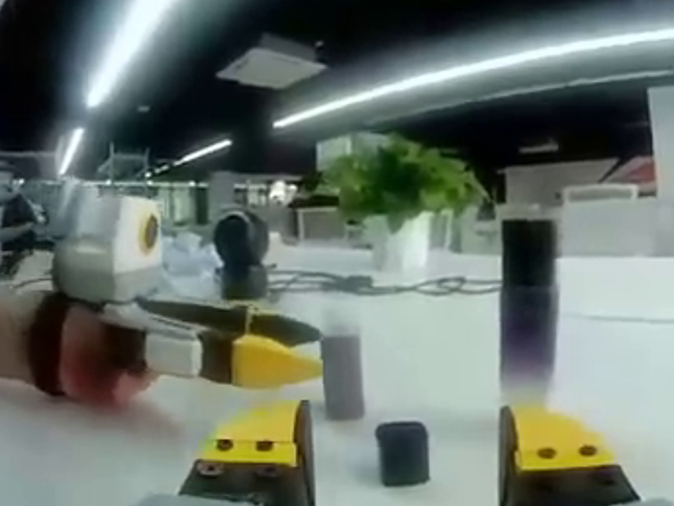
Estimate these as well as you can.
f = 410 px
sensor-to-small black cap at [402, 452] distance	17.3 cm
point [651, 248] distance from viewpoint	108.0 cm
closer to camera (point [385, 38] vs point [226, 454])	Point [226, 454]
